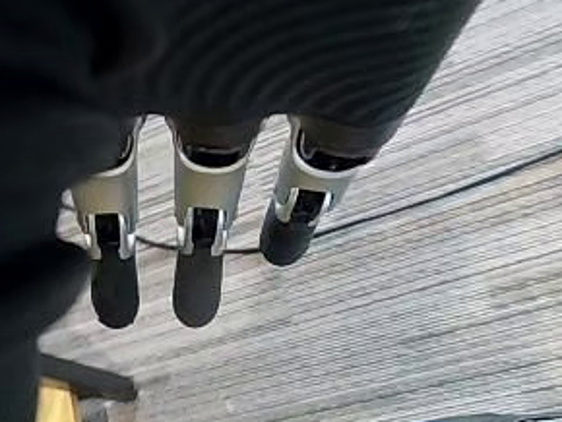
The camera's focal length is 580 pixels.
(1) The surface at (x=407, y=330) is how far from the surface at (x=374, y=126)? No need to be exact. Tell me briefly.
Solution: Straight line: 489 mm.
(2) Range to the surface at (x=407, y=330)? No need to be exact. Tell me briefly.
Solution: It's roughly 564 mm from the lens.
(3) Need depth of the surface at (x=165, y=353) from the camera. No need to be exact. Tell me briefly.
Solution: The camera is 607 mm from the surface at (x=165, y=353).
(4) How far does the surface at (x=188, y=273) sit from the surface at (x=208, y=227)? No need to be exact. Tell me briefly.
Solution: About 22 mm.
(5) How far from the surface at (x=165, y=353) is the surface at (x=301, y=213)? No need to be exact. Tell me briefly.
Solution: approx 498 mm
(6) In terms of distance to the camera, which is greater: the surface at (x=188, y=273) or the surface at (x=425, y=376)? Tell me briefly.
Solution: The farther one is the surface at (x=425, y=376).
